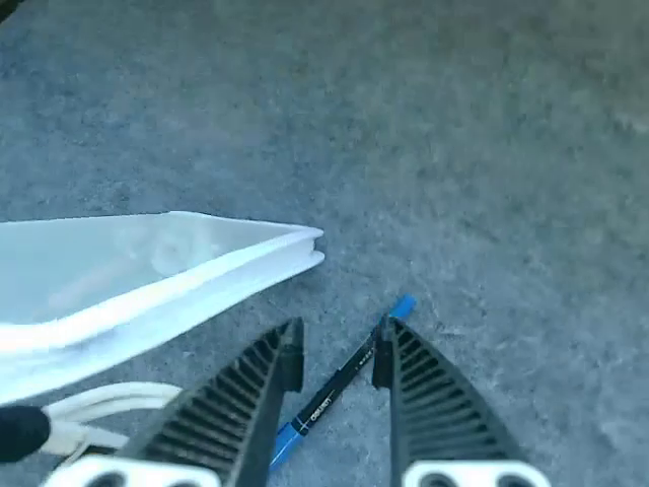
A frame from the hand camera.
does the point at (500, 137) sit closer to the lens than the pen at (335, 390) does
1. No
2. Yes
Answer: 1.
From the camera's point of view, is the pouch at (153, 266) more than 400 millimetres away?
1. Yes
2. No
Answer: 2.
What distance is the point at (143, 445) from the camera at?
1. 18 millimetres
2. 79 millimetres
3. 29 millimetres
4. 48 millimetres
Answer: 2.
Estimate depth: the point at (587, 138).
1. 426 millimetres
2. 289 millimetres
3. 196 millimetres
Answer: 2.
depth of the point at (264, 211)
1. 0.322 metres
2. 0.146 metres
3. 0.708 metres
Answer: 1.
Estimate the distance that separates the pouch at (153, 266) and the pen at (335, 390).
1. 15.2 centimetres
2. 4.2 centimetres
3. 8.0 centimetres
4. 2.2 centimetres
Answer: 1.
